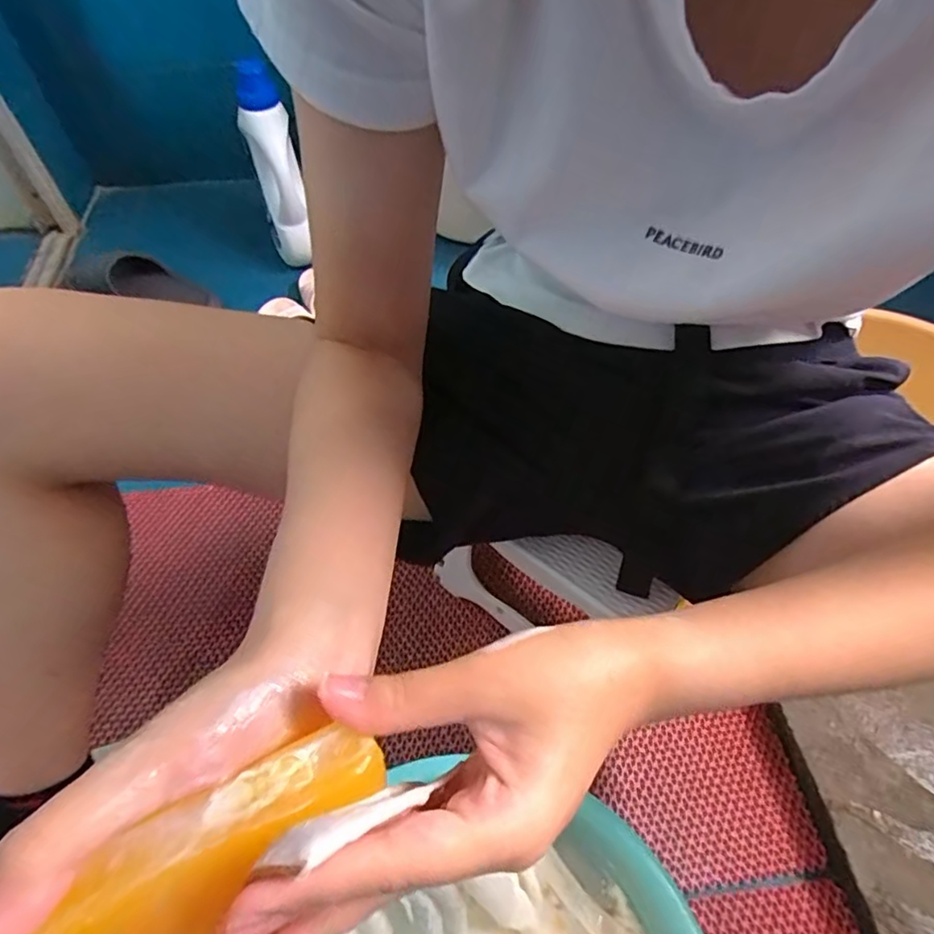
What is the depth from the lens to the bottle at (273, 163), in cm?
94.4
